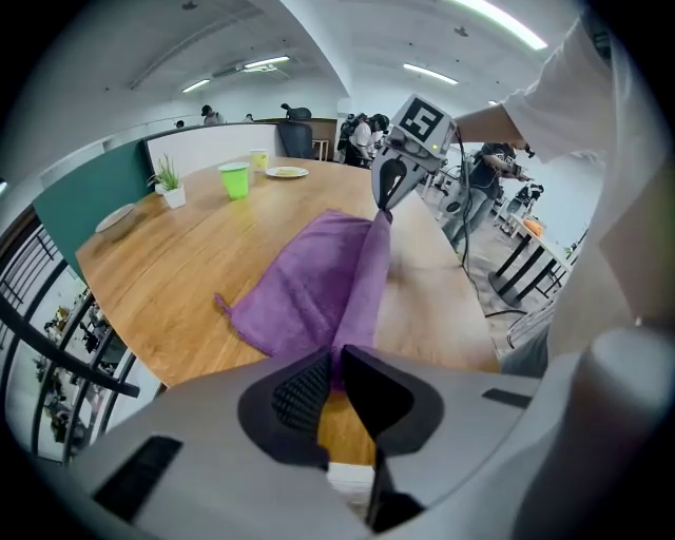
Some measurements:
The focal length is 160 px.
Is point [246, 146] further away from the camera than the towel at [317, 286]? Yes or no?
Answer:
Yes
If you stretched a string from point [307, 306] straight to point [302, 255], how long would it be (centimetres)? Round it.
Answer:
About 8 centimetres
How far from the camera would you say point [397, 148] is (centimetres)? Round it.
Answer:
About 22 centimetres
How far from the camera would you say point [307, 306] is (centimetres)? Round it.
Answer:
About 16 centimetres
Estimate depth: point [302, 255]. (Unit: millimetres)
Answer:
About 217 millimetres
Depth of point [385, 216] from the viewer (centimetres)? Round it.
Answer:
About 28 centimetres
